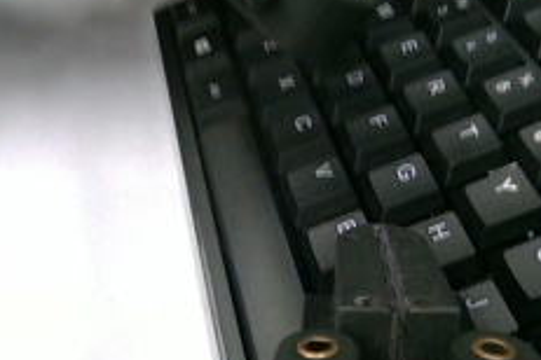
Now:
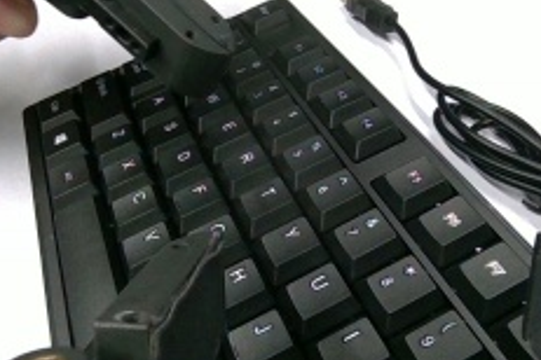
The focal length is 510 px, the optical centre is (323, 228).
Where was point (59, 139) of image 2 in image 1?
[199, 44]
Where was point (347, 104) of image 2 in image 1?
out of view
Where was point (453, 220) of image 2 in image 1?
out of view
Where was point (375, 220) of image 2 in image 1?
out of view
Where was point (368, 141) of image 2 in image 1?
out of view
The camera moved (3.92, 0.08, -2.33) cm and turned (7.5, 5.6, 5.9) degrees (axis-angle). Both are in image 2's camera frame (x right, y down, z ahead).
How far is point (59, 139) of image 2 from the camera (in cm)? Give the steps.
Same point in image 1: (199, 44)
Lens distortion: small
Corrected for the turn = (199, 44) rotated by (-7.5, -5.6, -5.9) degrees = (135, 128)
Parallax in x = 135 - 59 = 76 px
Pixels from centre = 135 - 323 = -188 px
Depth = (focal length * move right - pixels from centre * move ahead) / parallax = (510 * 3.92 - (-188) * (-2.33)) / 76 = (1999.2 - 438.04) / 76 = 1561.16 / 76 = 20.5 cm
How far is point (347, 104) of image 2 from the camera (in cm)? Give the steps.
Same point in image 1: out of view, so can't triangulate
Depth: about 17.5 cm
